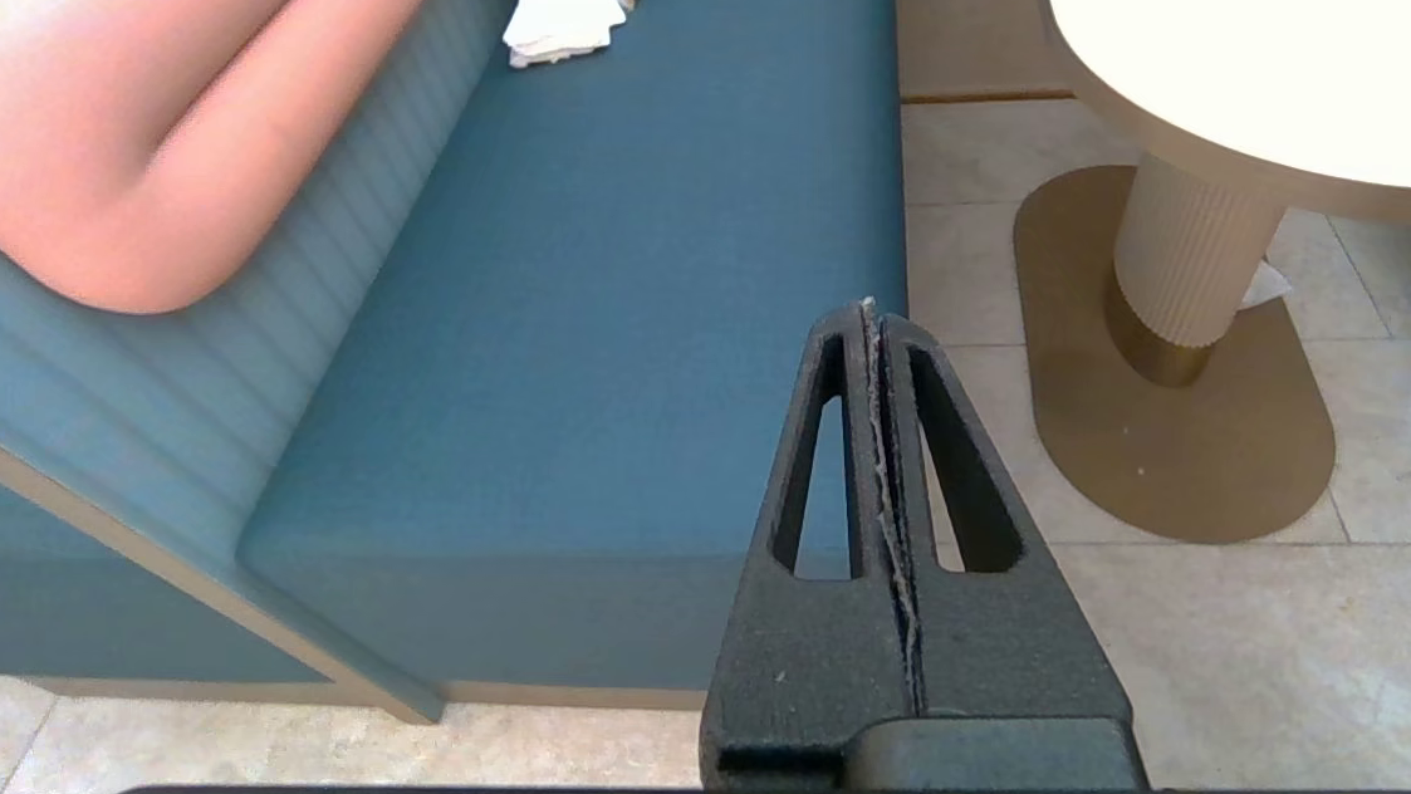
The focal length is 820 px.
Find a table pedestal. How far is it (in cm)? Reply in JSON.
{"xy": [1182, 422], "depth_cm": 106.2}
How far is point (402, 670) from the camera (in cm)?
81.7
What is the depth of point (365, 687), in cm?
79.6
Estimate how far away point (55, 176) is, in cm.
43.6
